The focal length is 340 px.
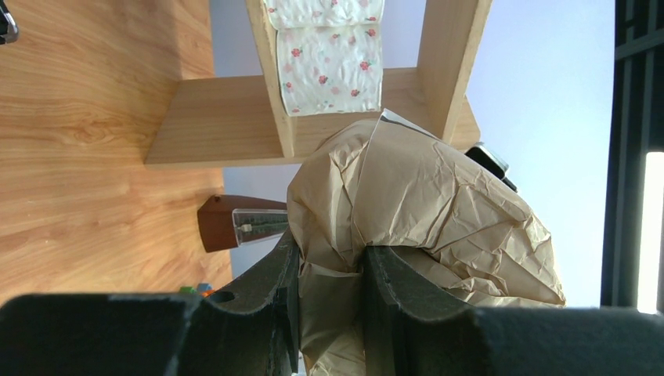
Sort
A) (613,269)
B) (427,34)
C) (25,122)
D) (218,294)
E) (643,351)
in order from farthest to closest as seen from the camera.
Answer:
(613,269), (427,34), (25,122), (218,294), (643,351)

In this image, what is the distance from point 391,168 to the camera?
116 millimetres

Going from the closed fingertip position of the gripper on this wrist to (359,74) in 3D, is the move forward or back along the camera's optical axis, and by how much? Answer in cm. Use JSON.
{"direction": "forward", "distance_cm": 22.4}

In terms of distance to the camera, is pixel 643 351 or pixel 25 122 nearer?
pixel 643 351

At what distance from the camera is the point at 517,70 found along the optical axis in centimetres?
78.4

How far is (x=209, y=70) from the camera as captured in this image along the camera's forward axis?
2.386ft

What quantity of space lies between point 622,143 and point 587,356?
9.634 feet

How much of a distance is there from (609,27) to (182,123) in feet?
3.06

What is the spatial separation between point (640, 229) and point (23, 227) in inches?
104.43

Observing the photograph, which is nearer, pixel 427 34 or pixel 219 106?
pixel 427 34

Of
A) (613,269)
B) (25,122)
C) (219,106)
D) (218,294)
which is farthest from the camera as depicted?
(613,269)

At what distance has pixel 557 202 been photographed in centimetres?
83.0

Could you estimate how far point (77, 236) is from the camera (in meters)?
0.35

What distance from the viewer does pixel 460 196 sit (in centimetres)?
11.5

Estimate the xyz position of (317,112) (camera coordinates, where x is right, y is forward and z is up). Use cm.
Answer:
(-2.5, 41.5, 9.7)

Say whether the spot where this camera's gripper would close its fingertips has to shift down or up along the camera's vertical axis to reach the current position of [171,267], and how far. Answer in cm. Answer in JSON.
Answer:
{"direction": "down", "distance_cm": 10.4}

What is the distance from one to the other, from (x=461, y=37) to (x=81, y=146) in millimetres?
424

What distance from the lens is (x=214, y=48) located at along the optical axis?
0.80 m

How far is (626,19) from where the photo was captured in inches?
103.35

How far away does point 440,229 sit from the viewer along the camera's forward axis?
0.11 metres

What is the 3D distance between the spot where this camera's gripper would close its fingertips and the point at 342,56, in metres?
0.27

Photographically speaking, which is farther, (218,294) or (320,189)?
(320,189)

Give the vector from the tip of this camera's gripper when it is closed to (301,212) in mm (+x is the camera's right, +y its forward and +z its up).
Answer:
(-12, -31, 10)

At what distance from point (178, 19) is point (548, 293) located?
69.4 cm

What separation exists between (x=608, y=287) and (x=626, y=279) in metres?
0.15

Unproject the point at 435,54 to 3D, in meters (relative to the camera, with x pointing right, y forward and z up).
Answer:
(0.132, 0.454, 0.184)

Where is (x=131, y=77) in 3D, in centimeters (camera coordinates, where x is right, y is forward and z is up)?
(-28.1, 45.7, 15.5)
